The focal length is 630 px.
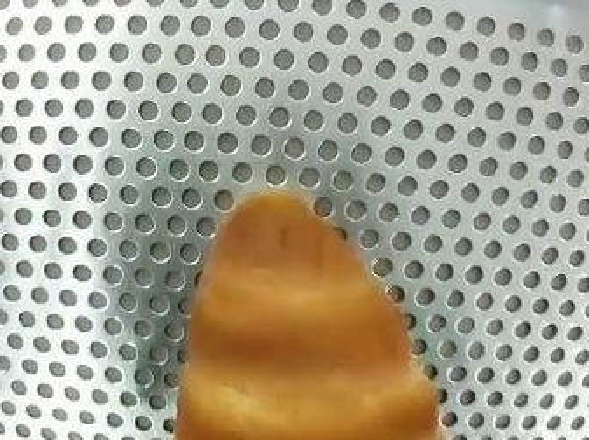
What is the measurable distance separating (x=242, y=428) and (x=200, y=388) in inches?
0.51

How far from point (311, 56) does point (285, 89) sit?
1.1 cm

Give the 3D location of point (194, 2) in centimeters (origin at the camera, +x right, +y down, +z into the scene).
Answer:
(-2.4, -5.3, 14.8)

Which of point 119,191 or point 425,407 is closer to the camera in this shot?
point 425,407

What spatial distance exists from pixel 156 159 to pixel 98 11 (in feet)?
0.13

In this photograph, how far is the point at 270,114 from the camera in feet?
0.50

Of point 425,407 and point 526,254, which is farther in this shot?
point 526,254

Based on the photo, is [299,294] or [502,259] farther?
[502,259]

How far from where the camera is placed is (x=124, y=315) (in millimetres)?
160

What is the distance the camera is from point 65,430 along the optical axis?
6.50 inches

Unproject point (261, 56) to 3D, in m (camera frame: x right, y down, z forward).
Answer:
(-0.008, -0.039, 0.149)

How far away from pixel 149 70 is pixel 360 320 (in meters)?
0.08

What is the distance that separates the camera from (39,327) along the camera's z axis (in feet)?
0.52

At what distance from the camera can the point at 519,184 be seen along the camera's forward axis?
15.6 centimetres

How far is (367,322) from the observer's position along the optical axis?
0.13m

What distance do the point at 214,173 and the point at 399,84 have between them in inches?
1.97

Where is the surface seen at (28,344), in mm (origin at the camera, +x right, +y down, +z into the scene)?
(-72, 33, 160)

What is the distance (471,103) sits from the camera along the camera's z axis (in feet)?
0.51

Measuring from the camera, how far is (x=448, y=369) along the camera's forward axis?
0.538ft

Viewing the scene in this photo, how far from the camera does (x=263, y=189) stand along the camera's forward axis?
0.508ft

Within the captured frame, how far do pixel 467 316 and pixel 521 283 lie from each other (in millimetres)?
17
